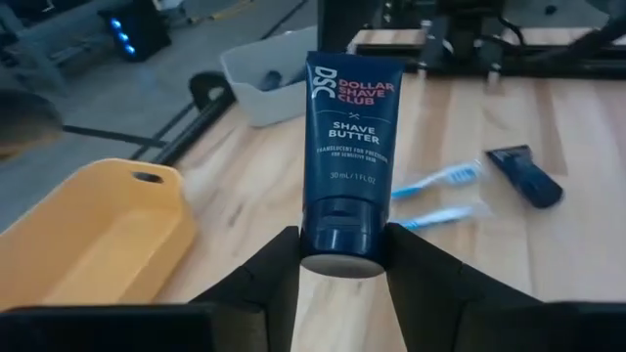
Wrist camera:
[request] Along the viewing direction, how far away is the point at x=488, y=303, in centimetres? Use a full sentence.
[reply] The depth of the point at x=488, y=303 is 5.7 cm.
[request] Guess how far the point at x=605, y=224 is from the lens. (Unit: centimetres) Use a full sentence.
[reply] From the lens, the point at x=605, y=224 is about 29.5 cm away.
[request] How much extra depth does the point at x=16, y=66 have over the point at x=476, y=220, in centimetres? Use a full sentence.
[reply] Relative to the point at x=476, y=220, the point at x=16, y=66 is further back by 264.6 cm.
[request] Depth-wise, the point at x=438, y=320 or the point at x=597, y=175: which comes first? Use a full sentence.
[reply] Of the point at x=438, y=320 and the point at x=597, y=175, the shallower in depth is the point at x=438, y=320.
[request] camera to the point at x=79, y=117 distance pls
(Unit: centimetres) Use a full sentence.
[reply] The camera sees the point at x=79, y=117 at a depth of 250.0 cm.
